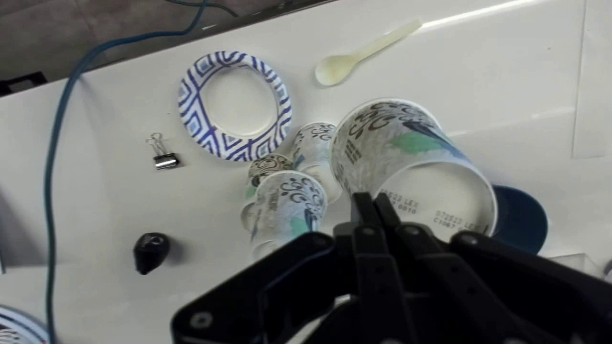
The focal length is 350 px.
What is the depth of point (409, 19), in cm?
43.4
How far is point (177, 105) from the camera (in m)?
0.51
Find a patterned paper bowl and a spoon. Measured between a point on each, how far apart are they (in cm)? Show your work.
Patterned paper bowl: pixel (234, 147), depth ≈ 51.1 cm
Spoon: pixel (334, 67), depth ≈ 46.1 cm
Difference across the image ≈ 17.4 cm
Depth difference = 51.1 - 46.1 = 5.0 cm
Total distance = √(difference across the image² + depth difference²) = √(17.4² + 5.0²) = 18.1 cm
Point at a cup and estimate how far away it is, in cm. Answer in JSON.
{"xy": [396, 158], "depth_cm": 17.2}
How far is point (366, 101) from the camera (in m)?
0.49
